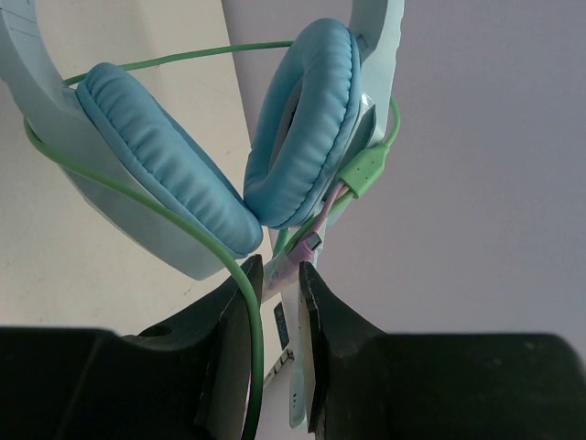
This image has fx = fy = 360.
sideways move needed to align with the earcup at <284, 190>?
Right by 2 mm
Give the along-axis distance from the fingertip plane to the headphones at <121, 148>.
42 mm
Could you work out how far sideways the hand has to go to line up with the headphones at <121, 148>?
Left by 69 mm
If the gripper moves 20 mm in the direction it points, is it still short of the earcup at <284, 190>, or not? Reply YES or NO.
YES
